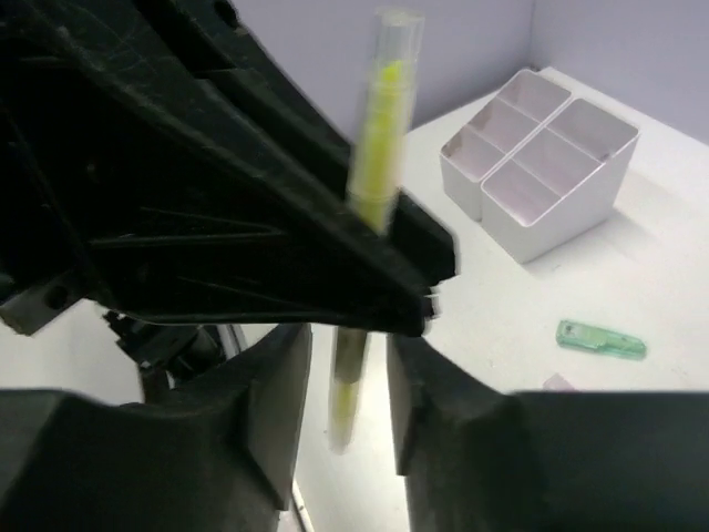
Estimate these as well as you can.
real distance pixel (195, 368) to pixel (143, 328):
10.0 cm.
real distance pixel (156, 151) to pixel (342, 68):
66.4 cm.
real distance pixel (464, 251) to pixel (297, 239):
50.7 cm.
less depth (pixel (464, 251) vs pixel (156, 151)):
Pixel (156, 151).
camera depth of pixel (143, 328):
42.6 cm.
